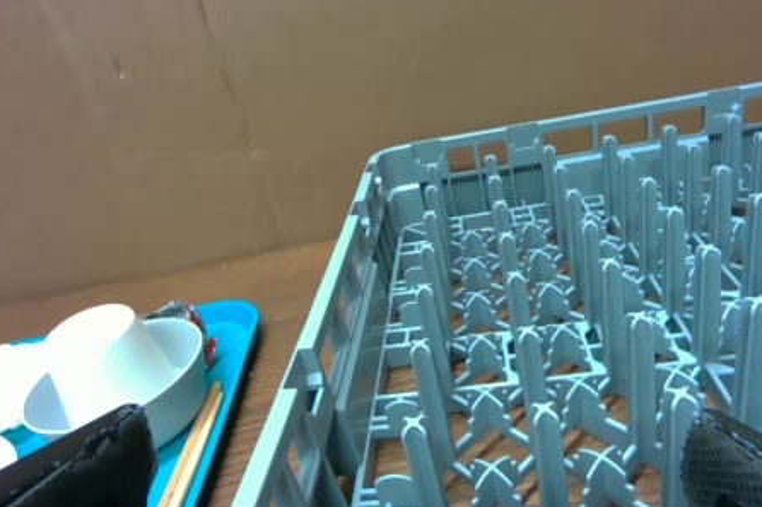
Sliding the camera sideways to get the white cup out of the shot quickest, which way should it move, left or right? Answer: right
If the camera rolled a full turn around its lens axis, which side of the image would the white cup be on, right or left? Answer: left
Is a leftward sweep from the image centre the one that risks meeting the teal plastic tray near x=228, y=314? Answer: yes
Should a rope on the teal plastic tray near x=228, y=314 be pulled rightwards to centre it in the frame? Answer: yes
